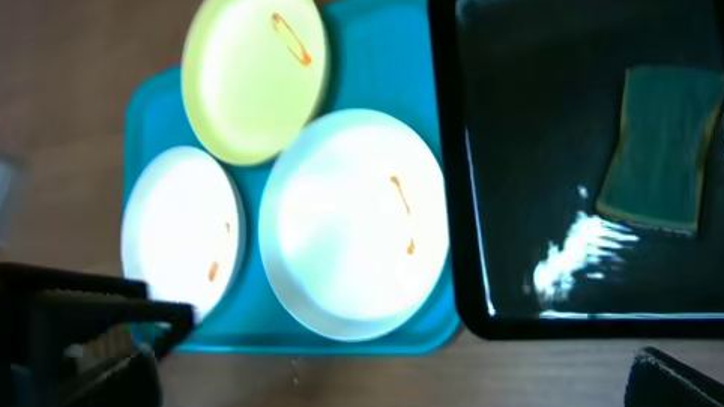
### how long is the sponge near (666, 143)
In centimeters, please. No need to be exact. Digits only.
10

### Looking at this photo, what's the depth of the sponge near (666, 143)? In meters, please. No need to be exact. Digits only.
0.29

